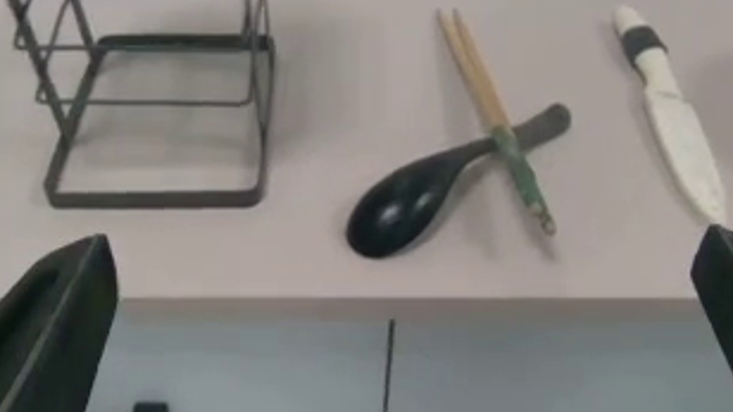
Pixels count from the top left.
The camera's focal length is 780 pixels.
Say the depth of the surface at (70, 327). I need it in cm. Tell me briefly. Looks like 10.6 cm.
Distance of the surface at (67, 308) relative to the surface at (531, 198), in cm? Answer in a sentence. My estimate is 30.1 cm.
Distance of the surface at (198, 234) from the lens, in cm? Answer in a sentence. Its depth is about 38.1 cm.
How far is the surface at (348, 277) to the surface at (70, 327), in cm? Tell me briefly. Around 26.1 cm.
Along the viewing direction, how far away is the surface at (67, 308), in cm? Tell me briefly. Around 10.6 cm.
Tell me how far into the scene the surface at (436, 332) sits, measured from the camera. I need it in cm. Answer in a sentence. The surface at (436, 332) sits about 40.0 cm away.
